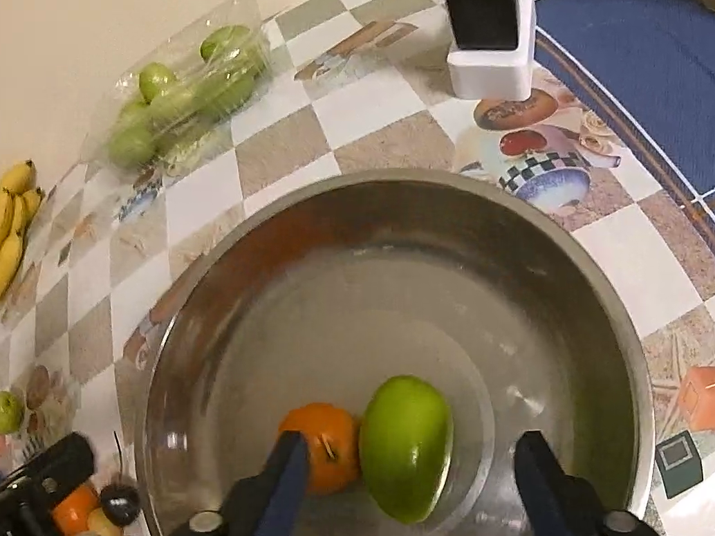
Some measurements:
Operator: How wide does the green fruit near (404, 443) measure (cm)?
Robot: Approx. 3.5 cm.
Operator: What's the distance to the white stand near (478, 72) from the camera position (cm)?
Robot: Approx. 21.8 cm.
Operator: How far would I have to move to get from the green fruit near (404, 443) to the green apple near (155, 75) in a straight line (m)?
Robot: Approx. 0.408 m.
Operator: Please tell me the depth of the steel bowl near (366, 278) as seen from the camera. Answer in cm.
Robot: Approx. 21.4 cm.
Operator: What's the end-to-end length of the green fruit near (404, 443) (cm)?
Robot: Approx. 5.7 cm.
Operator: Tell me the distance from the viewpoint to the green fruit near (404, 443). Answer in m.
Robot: Approx. 0.149 m.
